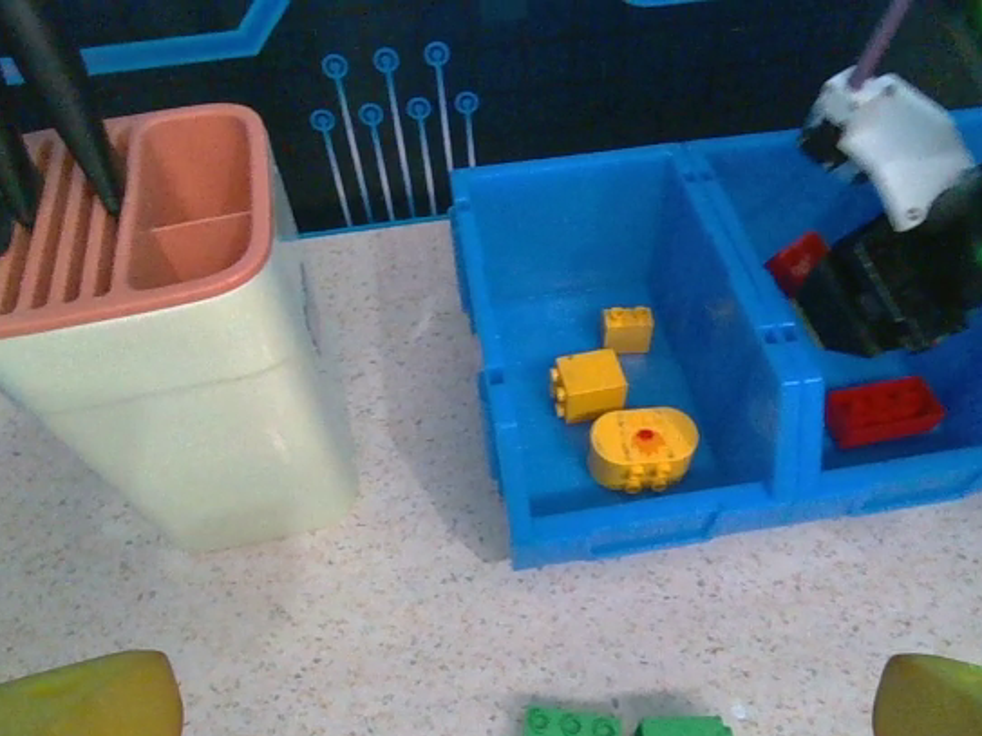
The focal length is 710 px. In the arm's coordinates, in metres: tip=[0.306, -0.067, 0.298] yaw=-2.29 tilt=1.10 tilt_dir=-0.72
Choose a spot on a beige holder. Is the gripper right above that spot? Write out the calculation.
Beige holder: at (172, 380)
Spot straight below the gripper: below the image
Error right in the image ≈ -0.148 m
Error up in the image ≈ 0.161 m
Image right, in the arm's axes = (cos(yaw), sin(yaw)) = (cos(-2.29), sin(-2.29)) = (-0.659, -0.752)
Image up, in the arm's axes = (-sin(yaw), cos(yaw)) = (0.752, -0.659)
Move = error right × image right + error up × image up = -0.148 × (-0.659, -0.752) + 0.161 × (0.752, -0.659) = (0.219, 0.005) m
Target = tip + move = (0.306, -0.067) + (0.219, 0.005) = (0.525, -0.062) m
Length of the move = √(0.219² + 0.005²) = 0.219 m
Lined up (within 0.02 m)? 0.219 ≥ 0.02, so no
